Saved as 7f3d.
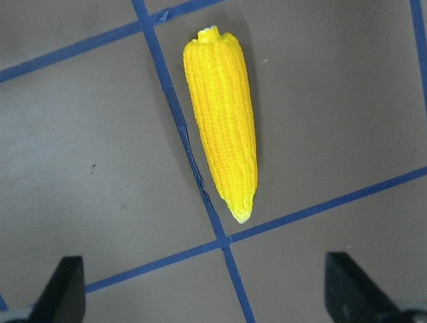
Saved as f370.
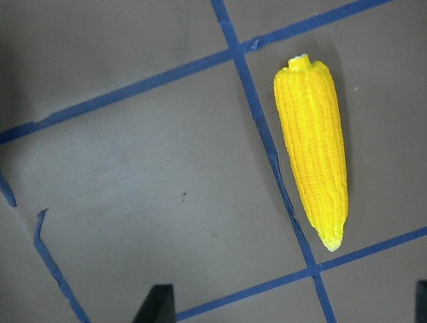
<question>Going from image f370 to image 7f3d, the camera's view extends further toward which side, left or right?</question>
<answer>right</answer>
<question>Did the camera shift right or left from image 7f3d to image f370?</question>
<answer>left</answer>
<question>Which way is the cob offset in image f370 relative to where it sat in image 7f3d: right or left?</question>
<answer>right</answer>
